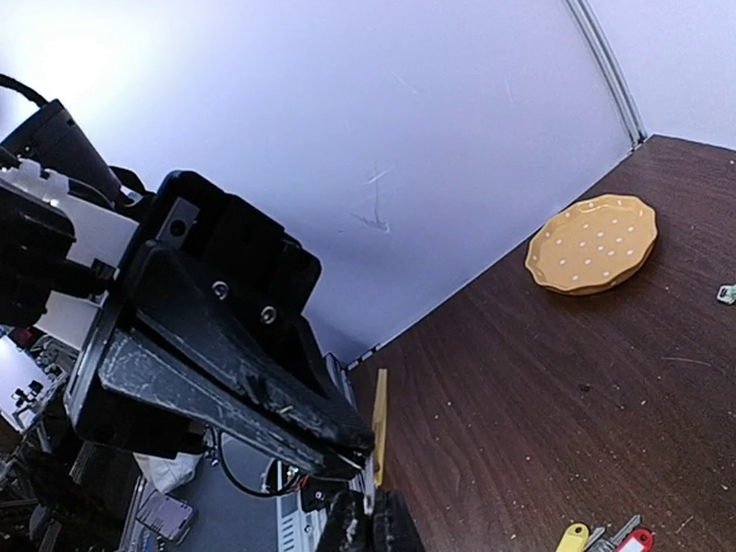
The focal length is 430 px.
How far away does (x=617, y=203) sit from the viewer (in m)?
0.548

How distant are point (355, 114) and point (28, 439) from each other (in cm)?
353.7

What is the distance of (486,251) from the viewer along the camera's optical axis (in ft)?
2.431

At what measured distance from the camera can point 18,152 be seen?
0.135 metres

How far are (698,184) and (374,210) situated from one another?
504 millimetres

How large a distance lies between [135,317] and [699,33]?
0.699 meters

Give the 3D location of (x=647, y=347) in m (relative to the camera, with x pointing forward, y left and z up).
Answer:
(0.381, -0.292, -0.074)

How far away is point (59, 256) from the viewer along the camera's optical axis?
9.7 cm

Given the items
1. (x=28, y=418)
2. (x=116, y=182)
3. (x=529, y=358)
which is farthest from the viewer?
(x=28, y=418)

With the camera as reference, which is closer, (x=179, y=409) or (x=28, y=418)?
(x=179, y=409)

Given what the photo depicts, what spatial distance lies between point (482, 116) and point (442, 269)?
0.885 ft

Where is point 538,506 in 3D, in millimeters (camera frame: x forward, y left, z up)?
(333, -156, -210)

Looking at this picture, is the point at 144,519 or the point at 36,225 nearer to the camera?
the point at 36,225

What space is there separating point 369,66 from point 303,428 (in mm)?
615

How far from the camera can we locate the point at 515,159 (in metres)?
0.689

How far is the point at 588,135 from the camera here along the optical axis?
2.272 feet

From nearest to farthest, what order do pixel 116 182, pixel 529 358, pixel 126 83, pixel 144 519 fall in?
pixel 116 182 < pixel 529 358 < pixel 126 83 < pixel 144 519

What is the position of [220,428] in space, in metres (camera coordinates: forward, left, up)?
(0.096, 0.036, -0.037)

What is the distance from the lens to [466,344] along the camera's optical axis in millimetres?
573

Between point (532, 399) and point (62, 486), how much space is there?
2.236 metres

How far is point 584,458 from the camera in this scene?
341mm

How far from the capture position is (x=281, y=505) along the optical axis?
1.735 ft

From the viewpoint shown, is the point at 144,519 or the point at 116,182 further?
the point at 144,519
